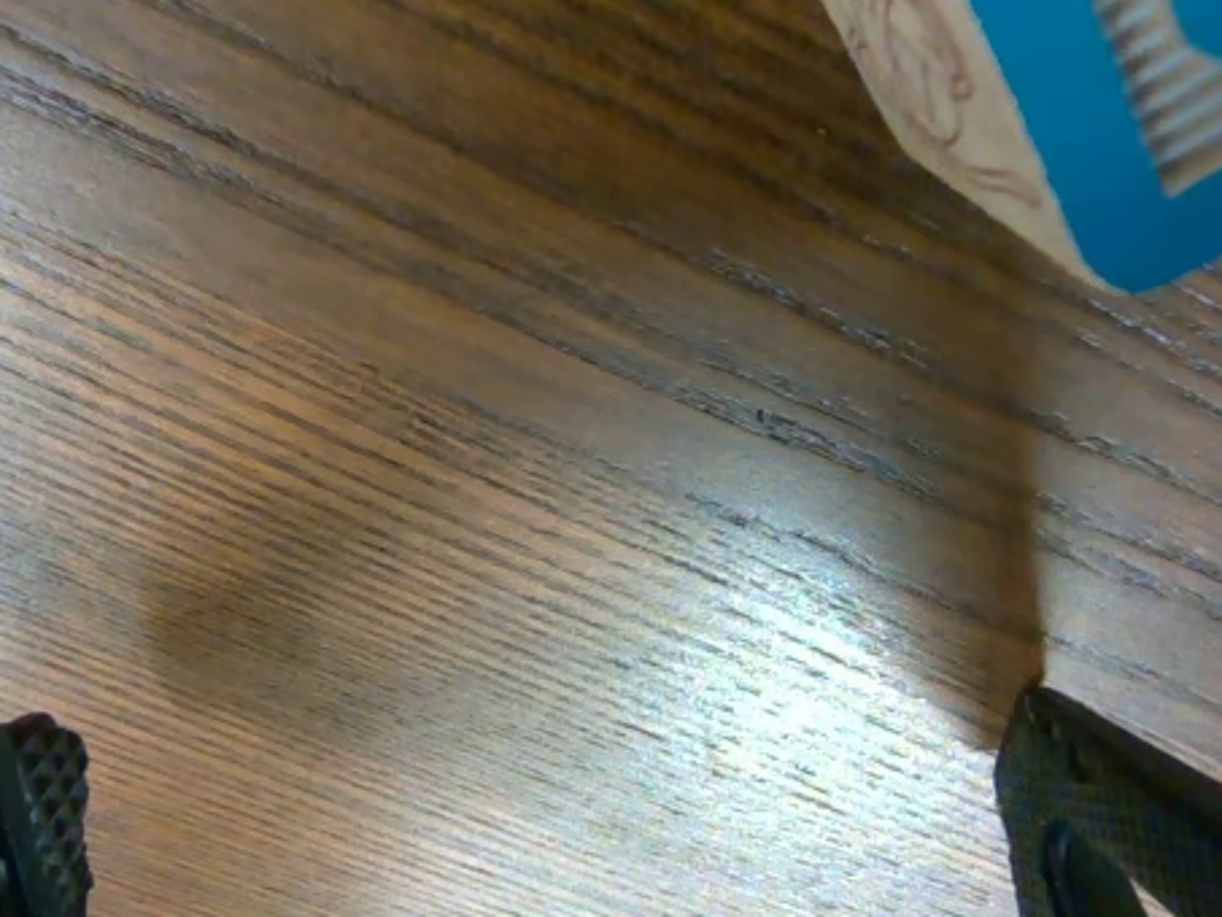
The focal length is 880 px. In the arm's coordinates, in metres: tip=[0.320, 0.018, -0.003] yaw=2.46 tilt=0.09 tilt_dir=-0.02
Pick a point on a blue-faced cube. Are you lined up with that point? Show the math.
Blue-faced cube: pixel (1107, 98)
Going straight down, the gripper lands at: (511, 706)
Offset right in the picture ≈ 0.027 m
Offset up in the picture ≈ 0.071 m
Picture right, in the arm's axes = (cos(yaw), sin(yaw)) = (cos(2.46), sin(2.46)) = (-0.777, 0.630)
Picture up, in the arm's axes = (-sin(yaw), cos(yaw)) = (-0.630, -0.777)
Move = offset right × picture right + offset up × picture up = 0.027 × (-0.777, 0.630) + 0.071 × (-0.630, -0.777) = (-0.066, -0.038) m
Goal = tip + move = (0.320, 0.018) + (-0.066, -0.038) = (0.254, -0.020) m
Distance to move = √((-0.066)² + (-0.038)²) = 0.076 m
Lined up (within 0.02 m)? 0.076 ≥ 0.02, so no
